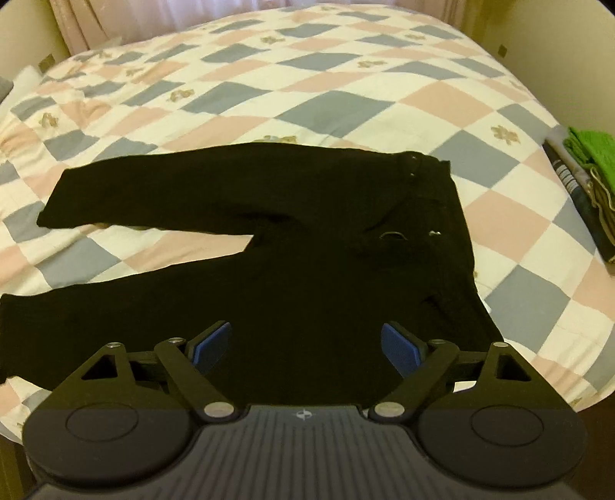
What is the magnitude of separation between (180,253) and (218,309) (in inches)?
4.69

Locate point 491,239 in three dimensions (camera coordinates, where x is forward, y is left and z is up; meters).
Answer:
(0.363, -0.275, 0.036)

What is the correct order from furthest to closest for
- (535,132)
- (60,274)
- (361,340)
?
(535,132) > (60,274) > (361,340)

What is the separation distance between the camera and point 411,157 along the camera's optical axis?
1.373 ft

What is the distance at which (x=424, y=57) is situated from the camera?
574 millimetres

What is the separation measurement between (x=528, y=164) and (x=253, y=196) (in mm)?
532

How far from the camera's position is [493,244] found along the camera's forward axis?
1.180 feet

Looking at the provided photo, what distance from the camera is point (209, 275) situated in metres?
0.344

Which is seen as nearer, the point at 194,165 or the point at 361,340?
the point at 361,340

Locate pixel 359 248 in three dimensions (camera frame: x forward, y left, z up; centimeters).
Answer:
(35.0, -6.6, 1.8)

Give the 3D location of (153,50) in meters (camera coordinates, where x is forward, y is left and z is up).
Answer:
(0.738, 0.575, 0.802)

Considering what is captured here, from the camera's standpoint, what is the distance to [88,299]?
0.339 meters

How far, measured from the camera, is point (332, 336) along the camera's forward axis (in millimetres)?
300

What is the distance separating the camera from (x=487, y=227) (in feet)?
1.217

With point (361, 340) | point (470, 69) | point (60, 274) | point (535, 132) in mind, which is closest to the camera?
point (361, 340)

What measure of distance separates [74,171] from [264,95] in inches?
19.09

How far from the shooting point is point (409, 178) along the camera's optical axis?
1.311 ft

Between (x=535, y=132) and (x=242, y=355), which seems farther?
(x=535, y=132)

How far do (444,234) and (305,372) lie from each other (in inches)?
10.04

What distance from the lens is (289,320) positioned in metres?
0.309

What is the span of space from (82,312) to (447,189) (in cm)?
58.9

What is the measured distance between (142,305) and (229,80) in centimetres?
56.6

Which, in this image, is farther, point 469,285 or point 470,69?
point 470,69
